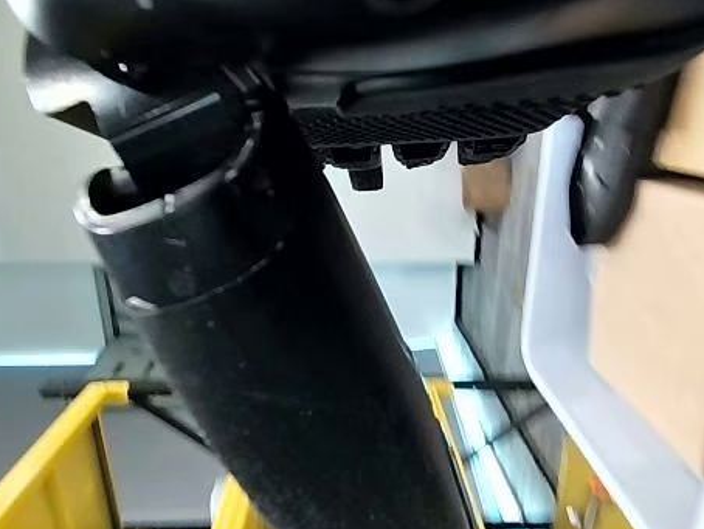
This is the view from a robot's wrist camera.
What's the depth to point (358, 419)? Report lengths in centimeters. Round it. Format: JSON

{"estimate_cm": 7}

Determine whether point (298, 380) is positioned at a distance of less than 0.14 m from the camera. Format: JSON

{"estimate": true}

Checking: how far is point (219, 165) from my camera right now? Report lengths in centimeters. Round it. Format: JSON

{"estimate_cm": 6}

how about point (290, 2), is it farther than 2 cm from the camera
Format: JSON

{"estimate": true}

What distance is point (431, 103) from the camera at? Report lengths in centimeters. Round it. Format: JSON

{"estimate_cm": 7}

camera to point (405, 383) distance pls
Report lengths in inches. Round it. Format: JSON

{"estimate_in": 3}

